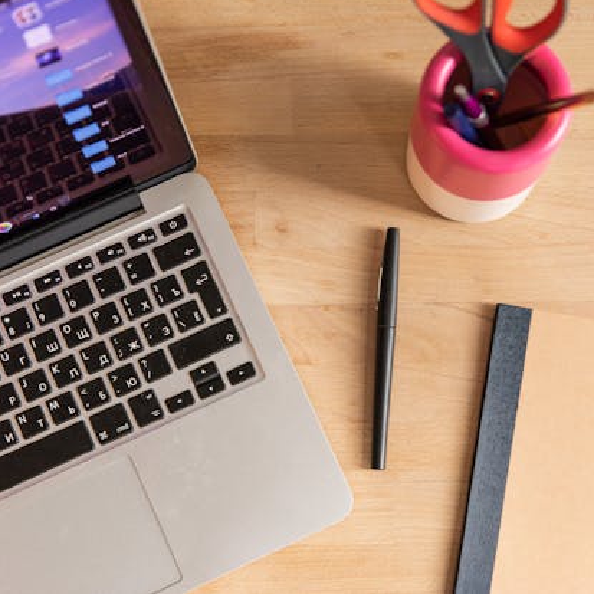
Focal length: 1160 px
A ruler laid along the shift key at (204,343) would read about 4.0 cm.
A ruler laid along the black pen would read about 14.0 cm.
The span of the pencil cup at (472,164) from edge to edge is 7.9 cm.
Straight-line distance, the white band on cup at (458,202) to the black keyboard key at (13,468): 29.4 cm.
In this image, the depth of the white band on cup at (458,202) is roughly 65.7 cm.
